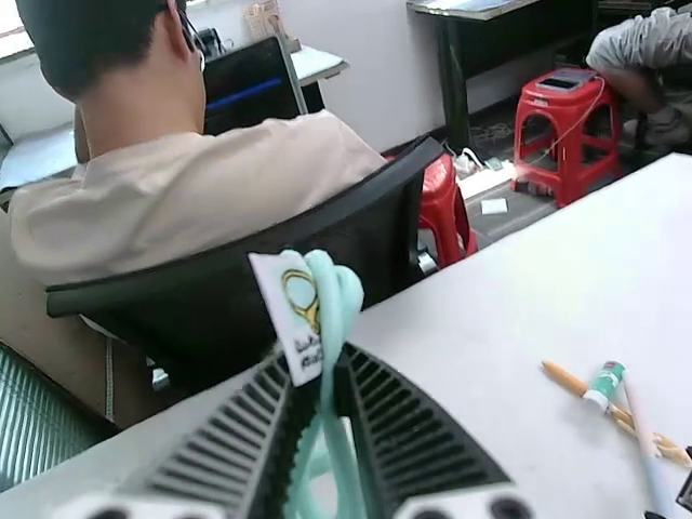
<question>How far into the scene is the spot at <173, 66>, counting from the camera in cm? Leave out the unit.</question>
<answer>62.3</answer>
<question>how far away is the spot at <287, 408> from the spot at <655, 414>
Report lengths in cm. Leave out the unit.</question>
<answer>45.4</answer>
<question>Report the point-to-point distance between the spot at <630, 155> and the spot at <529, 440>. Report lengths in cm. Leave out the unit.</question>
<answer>195.6</answer>
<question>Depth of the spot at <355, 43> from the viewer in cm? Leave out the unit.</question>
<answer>243.6</answer>
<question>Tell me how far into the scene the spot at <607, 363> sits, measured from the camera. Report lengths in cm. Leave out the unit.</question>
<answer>46.4</answer>
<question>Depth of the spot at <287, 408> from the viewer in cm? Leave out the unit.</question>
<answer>10.4</answer>
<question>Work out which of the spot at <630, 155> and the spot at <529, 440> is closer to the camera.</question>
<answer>spot at <529, 440></answer>
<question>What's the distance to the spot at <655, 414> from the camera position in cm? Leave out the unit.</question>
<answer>43.8</answer>
